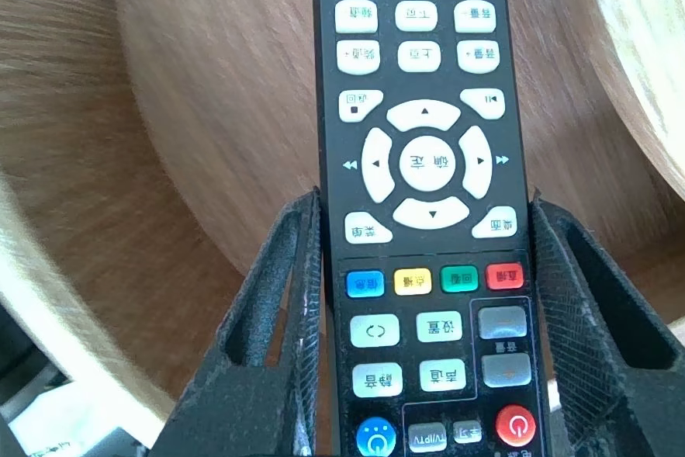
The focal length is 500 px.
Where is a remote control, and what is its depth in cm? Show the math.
Pixel: (431, 300)
Endpoints: (323, 222), (526, 207)
Size in the image = sqrt((526 - 323)^2 + (222 - 207)^2) = 204 px
Physical size ≈ 4.6 cm
Depth = focal length * physical size / size in the image = 500 * 4.6 / 204 = 11.3 cm
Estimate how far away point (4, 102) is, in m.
0.15
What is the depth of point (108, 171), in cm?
19.5
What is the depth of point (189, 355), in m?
0.18
